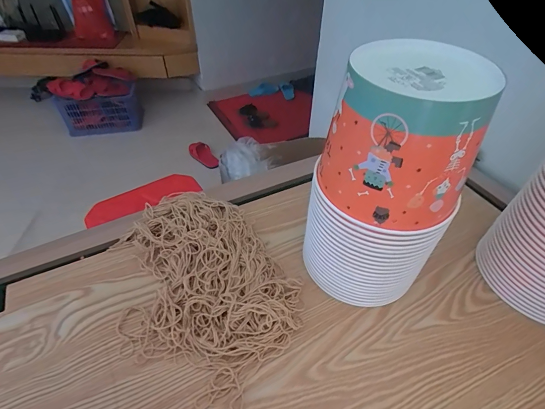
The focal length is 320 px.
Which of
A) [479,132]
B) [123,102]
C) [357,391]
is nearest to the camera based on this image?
[479,132]

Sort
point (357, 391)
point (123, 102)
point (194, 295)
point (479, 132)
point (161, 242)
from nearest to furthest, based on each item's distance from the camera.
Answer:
point (479, 132)
point (357, 391)
point (194, 295)
point (161, 242)
point (123, 102)

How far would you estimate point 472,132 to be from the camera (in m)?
0.261

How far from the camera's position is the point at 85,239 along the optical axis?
0.513 m

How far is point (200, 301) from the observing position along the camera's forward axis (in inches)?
15.86

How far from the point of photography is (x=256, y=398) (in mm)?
357

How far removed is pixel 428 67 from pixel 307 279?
0.981 feet

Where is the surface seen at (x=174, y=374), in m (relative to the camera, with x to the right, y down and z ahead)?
(-0.113, 0.198, 0.374)

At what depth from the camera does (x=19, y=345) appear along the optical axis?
1.306ft

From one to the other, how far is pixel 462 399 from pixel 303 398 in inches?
6.95

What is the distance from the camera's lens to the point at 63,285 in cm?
45.4

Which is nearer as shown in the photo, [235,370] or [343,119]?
[343,119]

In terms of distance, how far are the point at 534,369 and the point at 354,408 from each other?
224mm

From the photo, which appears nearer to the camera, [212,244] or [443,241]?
[212,244]

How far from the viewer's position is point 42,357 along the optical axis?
38.6 cm

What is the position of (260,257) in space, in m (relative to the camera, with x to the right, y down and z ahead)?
(-0.017, 0.074, 0.448)

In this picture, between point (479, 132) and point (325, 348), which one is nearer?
point (479, 132)

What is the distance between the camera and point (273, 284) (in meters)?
0.421

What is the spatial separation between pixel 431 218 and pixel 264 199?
311 mm

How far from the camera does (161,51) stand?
203.2 centimetres

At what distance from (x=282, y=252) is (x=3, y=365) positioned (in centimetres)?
37.1

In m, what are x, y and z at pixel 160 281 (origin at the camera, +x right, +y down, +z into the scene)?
(-0.158, 0.108, 0.452)

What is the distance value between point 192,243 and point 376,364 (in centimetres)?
27.8
